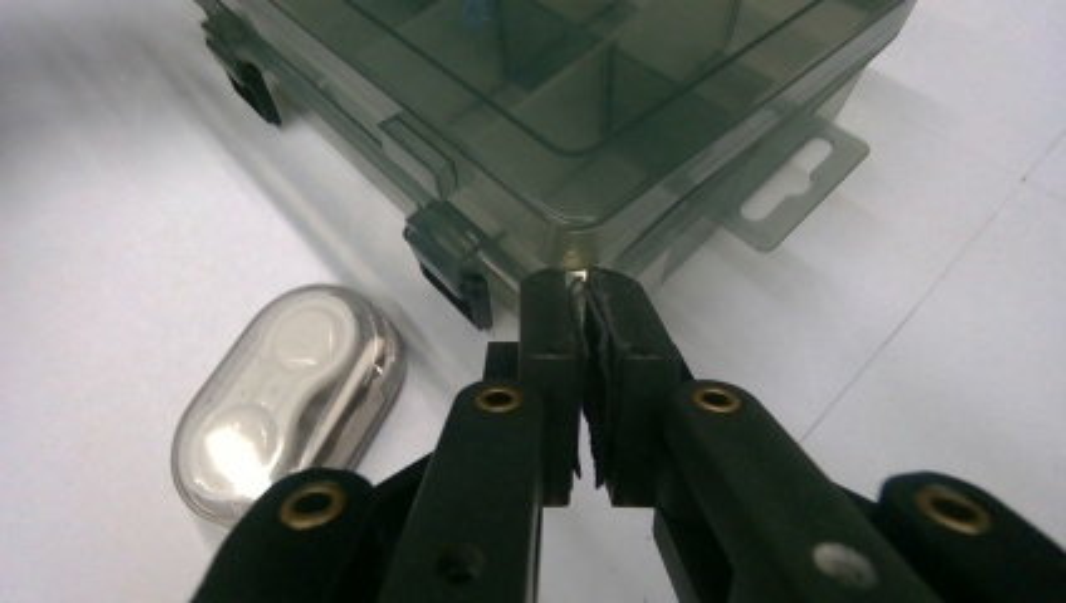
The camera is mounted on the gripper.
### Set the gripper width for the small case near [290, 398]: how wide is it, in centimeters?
4.3 cm

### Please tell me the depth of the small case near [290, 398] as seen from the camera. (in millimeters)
Its depth is about 132 mm.

